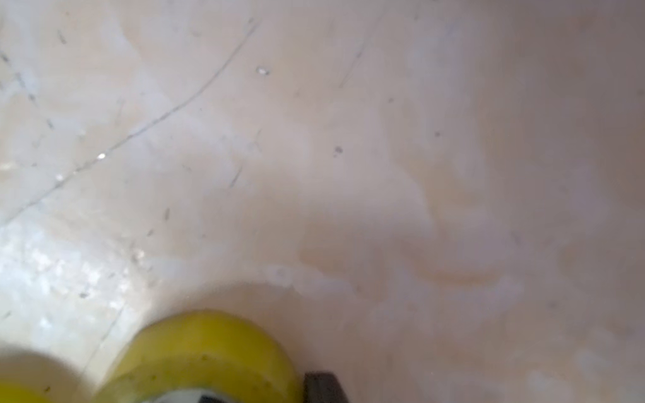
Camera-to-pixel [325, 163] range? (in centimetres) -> That's 9.5 centimeters.
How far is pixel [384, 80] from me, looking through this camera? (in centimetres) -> Depth: 9.4 centimeters.
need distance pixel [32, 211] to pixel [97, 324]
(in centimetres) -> Just about 2.8 centimeters.
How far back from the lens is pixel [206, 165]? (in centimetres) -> Depth: 9.1 centimeters.
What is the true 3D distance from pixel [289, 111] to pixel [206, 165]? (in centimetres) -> approx 2.2 centimeters
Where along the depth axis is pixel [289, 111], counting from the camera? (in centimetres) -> Around 9.2 centimeters.
